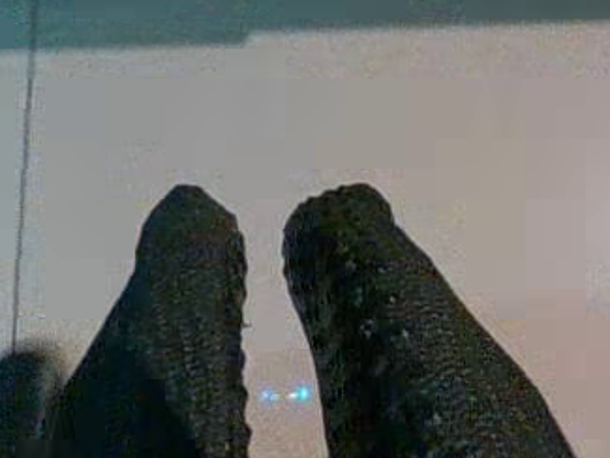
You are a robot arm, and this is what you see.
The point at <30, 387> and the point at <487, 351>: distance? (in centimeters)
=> about 62.8 cm
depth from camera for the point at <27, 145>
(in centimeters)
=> about 66.2 cm
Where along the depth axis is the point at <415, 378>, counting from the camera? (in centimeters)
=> about 6.6 cm
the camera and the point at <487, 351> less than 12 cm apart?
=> yes
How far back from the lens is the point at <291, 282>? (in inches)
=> about 3.9 in
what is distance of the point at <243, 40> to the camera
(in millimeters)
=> about 655 mm
